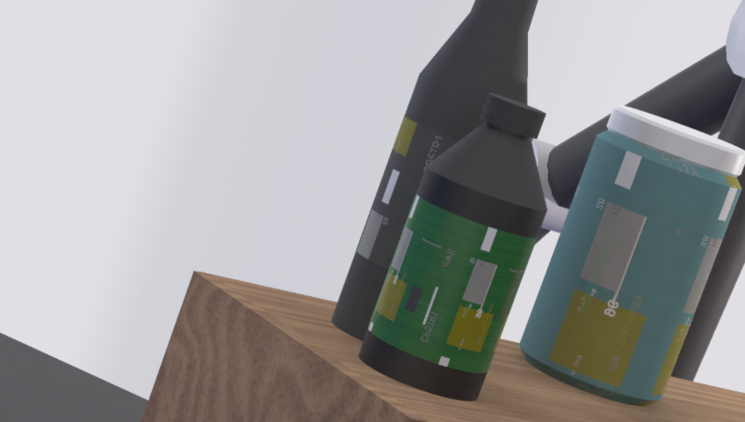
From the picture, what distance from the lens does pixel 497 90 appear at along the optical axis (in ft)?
3.879

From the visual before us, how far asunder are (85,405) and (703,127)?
4.377 metres

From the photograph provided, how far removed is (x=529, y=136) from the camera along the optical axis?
113.2 cm

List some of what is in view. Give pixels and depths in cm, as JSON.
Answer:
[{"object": "bottle", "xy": [461, 258], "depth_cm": 111.9}]

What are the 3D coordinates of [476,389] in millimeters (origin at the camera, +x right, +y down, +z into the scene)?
(51, 88, 1145)

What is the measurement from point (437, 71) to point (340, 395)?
0.619ft

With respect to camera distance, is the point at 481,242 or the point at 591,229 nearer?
the point at 481,242

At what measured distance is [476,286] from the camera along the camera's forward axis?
112.2 cm

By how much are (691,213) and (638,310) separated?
2.40 inches

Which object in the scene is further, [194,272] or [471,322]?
[194,272]

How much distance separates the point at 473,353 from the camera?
44.56 inches

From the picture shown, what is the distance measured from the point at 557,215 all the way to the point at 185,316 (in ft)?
2.568

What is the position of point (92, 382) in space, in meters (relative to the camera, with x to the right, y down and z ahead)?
(-0.756, 0.464, 6.268)

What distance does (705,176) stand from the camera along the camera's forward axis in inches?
49.82

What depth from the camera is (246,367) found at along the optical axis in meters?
1.166

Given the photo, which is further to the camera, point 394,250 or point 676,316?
point 676,316

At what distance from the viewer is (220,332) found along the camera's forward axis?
1.190 meters

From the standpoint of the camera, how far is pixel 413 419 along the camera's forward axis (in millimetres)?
1056
